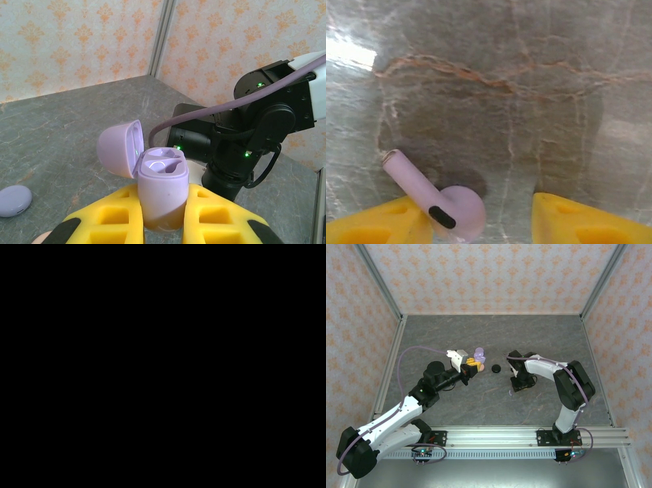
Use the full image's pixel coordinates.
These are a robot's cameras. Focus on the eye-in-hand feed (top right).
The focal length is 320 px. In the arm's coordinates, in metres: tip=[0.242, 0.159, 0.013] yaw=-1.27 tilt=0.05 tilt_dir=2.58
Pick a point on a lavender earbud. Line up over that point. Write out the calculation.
Lavender earbud: at (454, 208)
Spot straight below the gripper: (482, 206)
Error right in the picture ≈ -0.007 m
Error up in the picture ≈ 0.007 m
Picture right, in the arm's axes = (cos(yaw), sin(yaw)) = (cos(-1.27), sin(-1.27)) = (0.296, -0.955)
Picture up, in the arm's axes = (-sin(yaw), cos(yaw)) = (0.955, 0.296)
Move = error right * picture right + error up * picture up = -0.007 * (0.296, -0.955) + 0.007 * (0.955, 0.296) = (0.005, 0.009) m
New position = tip + move = (0.242, 0.159) + (0.005, 0.009) = (0.247, 0.168) m
Length of the move = sqrt(0.005^2 + 0.009^2) = 0.010 m
Lined up to begin with (within 0.02 m)? 0.010 < 0.02, so yes
